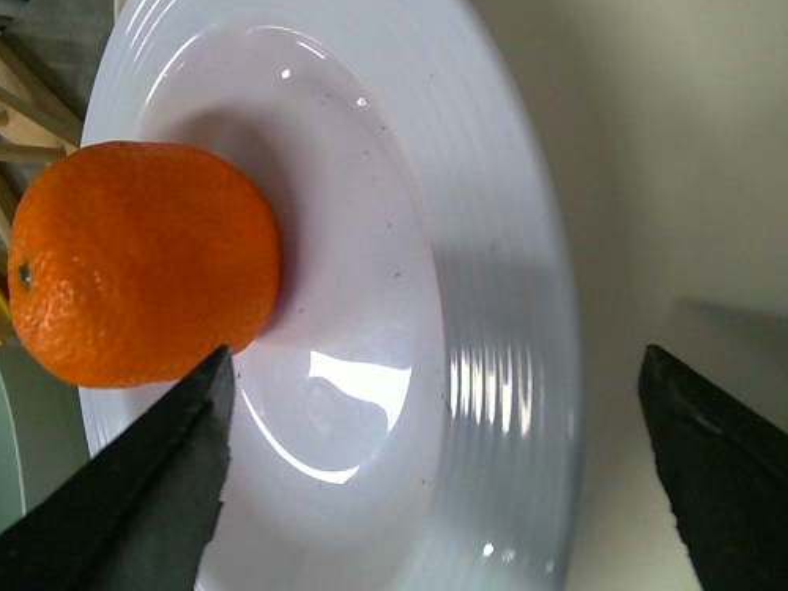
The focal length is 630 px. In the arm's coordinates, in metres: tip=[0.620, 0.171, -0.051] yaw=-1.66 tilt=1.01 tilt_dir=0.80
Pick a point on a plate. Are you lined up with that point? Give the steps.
Plate: at (391, 330)
Spot straight below the gripper: (478, 352)
Gap right in the image ~ -0.047 m
Gap up in the image ~ -0.003 m
Image right, in the arm's axes = (cos(yaw), sin(yaw)) = (cos(-1.66), sin(-1.66)) = (-0.089, -0.996)
Image up, in the arm's axes = (-sin(yaw), cos(yaw)) = (0.996, -0.089)
Move = gap right * image right + gap up * image up = -0.047 * (-0.089, -0.996) + (-0.003) * (0.996, -0.089) = (0.001, 0.047) m
Goal = tip + move = (0.620, 0.171) + (0.001, 0.047) = (0.621, 0.218) m
Distance to move = sqrt(0.001**2 + 0.047**2) = 0.047 m
Lined up (within 0.02 m)? 0.047 >= 0.02, so no
